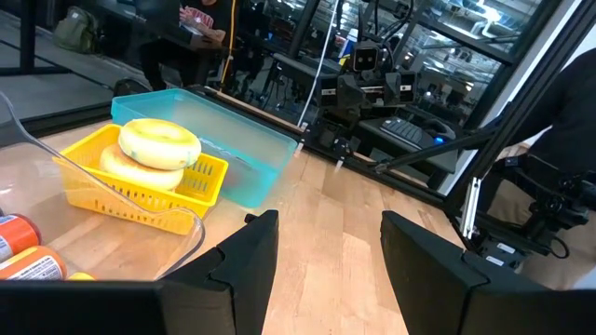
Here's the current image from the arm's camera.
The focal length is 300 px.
greater camera distance (the spot at pixel (x=141, y=197), the spot at pixel (x=495, y=57)): The spot at pixel (x=495, y=57)
the spot at pixel (x=517, y=13) observed depth: 105.2 inches
the spot at pixel (x=385, y=77) camera depth: 22.5 inches
direct distance the spot at pixel (x=385, y=77)–the spot at pixel (x=517, y=121): 13.6 inches
distance from the spot at pixel (x=517, y=13) to the spot at pixel (x=141, y=197): 136.8 inches
